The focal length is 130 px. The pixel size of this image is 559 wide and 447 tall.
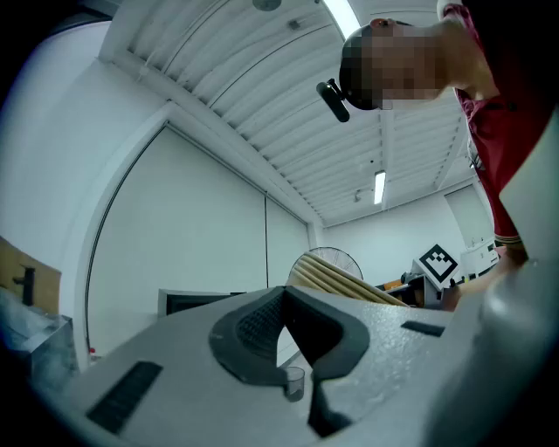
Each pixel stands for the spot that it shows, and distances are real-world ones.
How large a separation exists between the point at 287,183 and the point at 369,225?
9.521 feet

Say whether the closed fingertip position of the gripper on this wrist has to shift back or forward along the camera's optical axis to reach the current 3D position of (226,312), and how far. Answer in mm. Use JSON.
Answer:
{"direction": "back", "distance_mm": 45}

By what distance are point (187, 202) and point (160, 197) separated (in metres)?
0.26

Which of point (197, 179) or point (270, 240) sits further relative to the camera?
point (270, 240)

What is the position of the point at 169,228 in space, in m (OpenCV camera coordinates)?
(-0.935, 0.044, 0.925)

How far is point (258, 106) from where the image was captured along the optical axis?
1301 mm

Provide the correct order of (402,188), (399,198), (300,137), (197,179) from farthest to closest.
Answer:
(399,198) → (402,188) → (300,137) → (197,179)

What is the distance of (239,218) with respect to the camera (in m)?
1.66

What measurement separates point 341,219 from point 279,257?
2.80 meters

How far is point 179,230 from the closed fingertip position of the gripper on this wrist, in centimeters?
125.9

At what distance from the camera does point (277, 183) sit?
2.33 metres

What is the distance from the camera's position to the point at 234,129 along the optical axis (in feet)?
5.07

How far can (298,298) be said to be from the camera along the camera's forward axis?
8.6cm

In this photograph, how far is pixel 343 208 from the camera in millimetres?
3645

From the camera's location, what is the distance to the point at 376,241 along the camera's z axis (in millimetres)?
3387

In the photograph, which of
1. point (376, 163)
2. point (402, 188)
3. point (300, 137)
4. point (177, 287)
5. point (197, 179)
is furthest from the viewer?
point (402, 188)

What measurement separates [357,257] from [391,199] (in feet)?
6.60

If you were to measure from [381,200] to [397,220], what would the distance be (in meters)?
1.27

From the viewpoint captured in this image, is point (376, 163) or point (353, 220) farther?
point (353, 220)

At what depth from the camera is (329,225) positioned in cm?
419.4

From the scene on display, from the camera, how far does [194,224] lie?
1130 mm

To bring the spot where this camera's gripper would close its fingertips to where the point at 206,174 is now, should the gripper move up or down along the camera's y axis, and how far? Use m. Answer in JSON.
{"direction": "up", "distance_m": 0.631}

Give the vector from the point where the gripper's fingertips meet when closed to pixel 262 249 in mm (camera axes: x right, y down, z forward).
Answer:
(-268, 324, 1753)

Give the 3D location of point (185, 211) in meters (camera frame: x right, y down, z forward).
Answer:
(-0.891, -0.107, 1.083)

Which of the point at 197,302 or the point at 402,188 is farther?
the point at 402,188

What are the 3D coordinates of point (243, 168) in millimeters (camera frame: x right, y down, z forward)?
(-550, -813, 1824)

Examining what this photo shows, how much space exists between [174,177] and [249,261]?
124.8 cm
